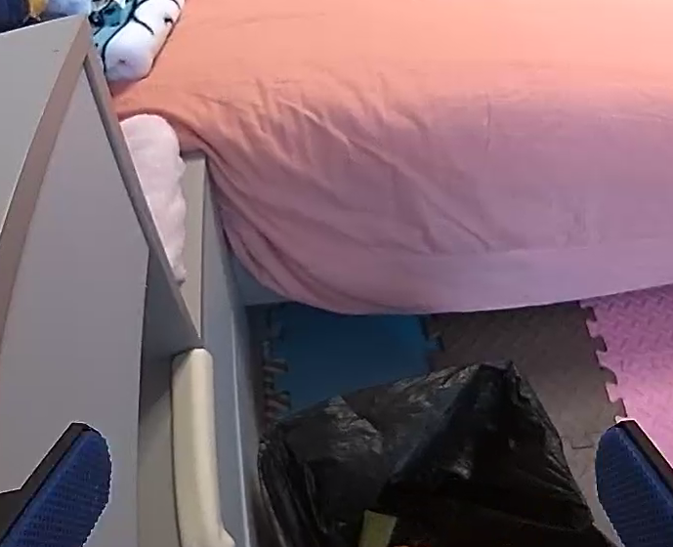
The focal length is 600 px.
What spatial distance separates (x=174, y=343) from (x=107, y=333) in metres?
0.208

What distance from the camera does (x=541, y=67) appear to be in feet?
2.390

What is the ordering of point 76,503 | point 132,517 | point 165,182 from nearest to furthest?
point 76,503 → point 132,517 → point 165,182

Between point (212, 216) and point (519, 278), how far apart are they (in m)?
0.482

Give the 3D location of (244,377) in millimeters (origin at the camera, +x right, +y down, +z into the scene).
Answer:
(-125, 140, 805)

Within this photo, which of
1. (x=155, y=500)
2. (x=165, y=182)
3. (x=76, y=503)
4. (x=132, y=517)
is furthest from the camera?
(x=165, y=182)

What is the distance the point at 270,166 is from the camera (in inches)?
27.94

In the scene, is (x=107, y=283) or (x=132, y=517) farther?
(x=107, y=283)

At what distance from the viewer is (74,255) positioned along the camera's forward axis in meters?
0.255

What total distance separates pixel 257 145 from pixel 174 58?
0.180m

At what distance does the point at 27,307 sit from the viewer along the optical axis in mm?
197

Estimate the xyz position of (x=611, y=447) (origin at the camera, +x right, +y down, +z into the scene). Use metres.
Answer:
(0.050, 0.032, 0.099)

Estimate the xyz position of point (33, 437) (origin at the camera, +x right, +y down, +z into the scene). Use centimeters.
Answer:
(-10.5, 5.6, 18.4)

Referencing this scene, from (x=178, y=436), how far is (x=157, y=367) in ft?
0.226

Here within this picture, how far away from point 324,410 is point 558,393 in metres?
0.438

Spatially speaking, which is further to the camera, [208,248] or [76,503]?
[208,248]

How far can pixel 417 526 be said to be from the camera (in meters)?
0.777

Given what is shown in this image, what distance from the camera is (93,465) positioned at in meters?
0.102

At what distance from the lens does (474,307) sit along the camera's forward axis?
949 millimetres

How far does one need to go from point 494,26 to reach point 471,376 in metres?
0.487

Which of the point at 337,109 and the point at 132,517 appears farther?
the point at 337,109

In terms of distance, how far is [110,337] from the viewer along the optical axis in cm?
29.6

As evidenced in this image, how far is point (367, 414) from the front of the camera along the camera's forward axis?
691mm
